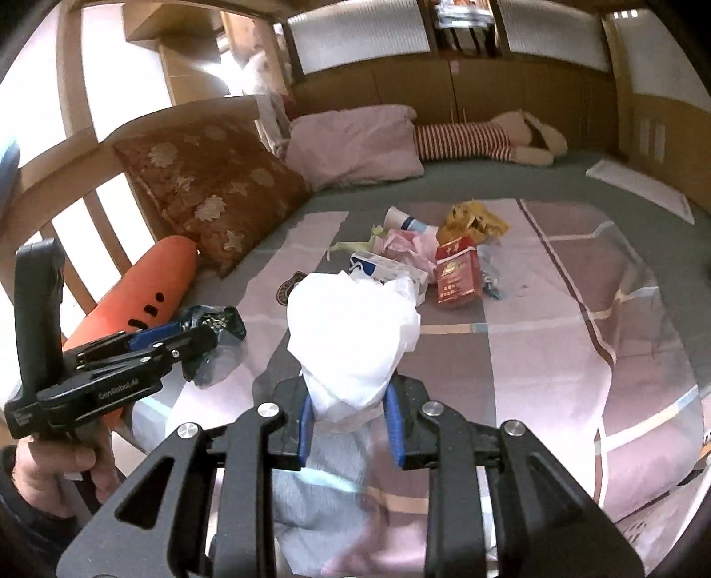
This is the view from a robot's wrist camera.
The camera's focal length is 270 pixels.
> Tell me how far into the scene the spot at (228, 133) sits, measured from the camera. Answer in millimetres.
643 millimetres.
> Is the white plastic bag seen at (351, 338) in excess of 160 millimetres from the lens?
No.
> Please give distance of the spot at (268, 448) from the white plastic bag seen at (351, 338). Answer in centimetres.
5.2 centimetres.
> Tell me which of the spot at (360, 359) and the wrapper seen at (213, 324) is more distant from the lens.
The wrapper seen at (213, 324).
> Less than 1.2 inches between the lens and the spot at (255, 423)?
No.
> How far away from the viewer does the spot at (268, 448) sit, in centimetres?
6.4 centimetres.
